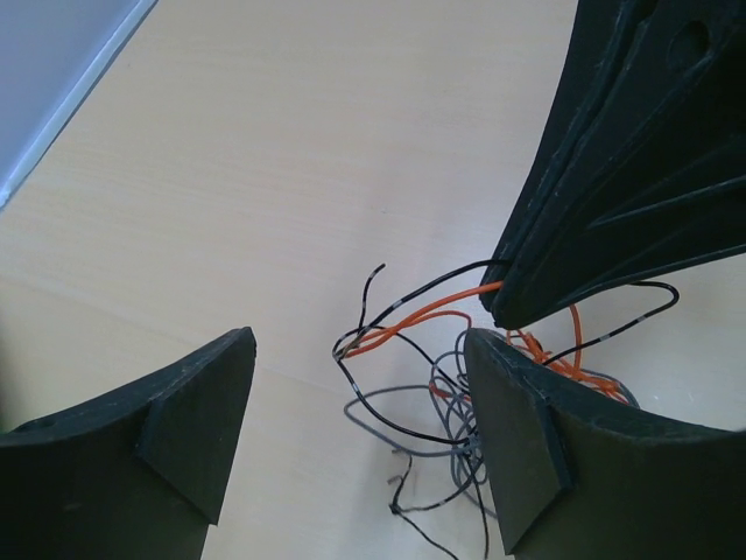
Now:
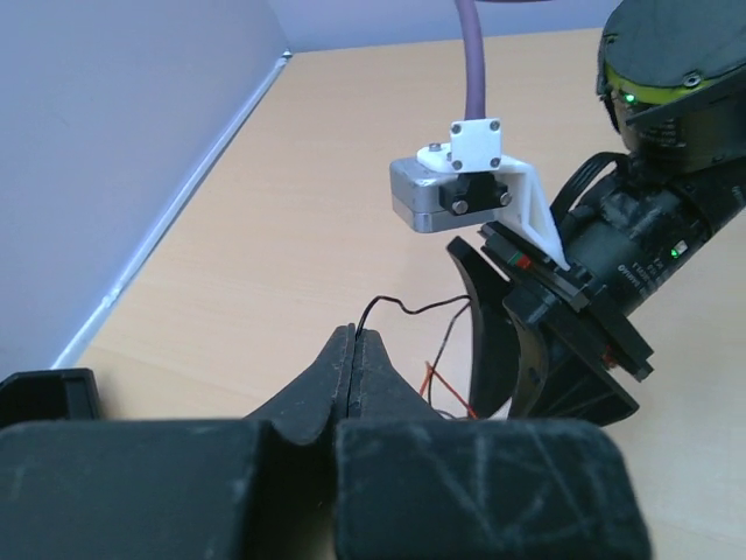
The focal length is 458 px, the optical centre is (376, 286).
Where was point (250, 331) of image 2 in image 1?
[180, 254]
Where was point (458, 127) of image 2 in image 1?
moved
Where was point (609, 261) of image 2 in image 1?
moved
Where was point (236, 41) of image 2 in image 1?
out of view
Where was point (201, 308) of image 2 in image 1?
[115, 221]
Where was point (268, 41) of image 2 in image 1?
out of view
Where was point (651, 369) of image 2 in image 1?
moved
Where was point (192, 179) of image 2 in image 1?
[105, 48]
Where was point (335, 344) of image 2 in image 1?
on the gripper
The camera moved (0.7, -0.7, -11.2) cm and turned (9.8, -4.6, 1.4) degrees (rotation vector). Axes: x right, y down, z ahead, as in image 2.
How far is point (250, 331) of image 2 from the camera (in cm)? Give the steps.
Match in image 1: (180, 254)
Lens distortion: small
With the camera's turn undone = (180, 254) rotated by (-9.8, 4.6, -1.4) degrees = (222, 337)
Disparity in x = 222 − 250 = -28 px
Pixels from centre = 222 − 376 = -154 px
Depth = (focal length × move right − pixels from centre × move ahead) ÷ disparity = (458 × 0.7 − (-154) × (-11.2)) ÷ (-28) = (320.6 − 1724.8) ÷ (-28) = -1404.2 ÷ (-28) = 50.1 cm
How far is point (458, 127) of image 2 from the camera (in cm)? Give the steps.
Match in image 1: it moved, so can't triangulate
Estimated depth ≈ 17.8 cm
